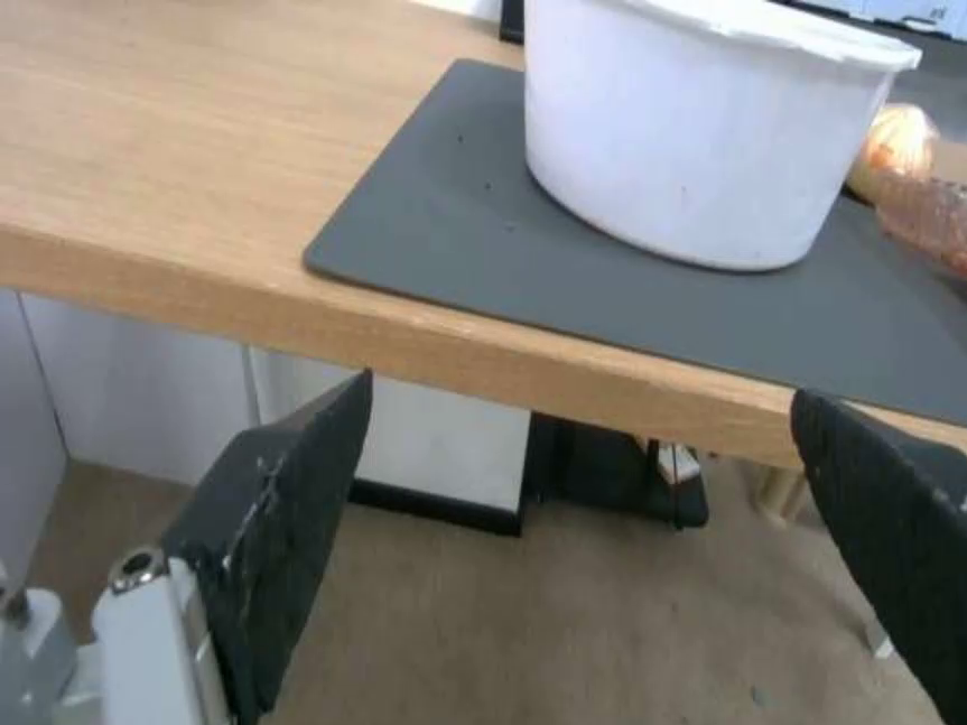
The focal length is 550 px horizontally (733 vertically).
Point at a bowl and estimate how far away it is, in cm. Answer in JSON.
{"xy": [695, 146], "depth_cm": 27.2}
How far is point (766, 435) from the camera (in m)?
0.244
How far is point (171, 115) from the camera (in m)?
0.342
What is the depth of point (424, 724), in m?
0.931
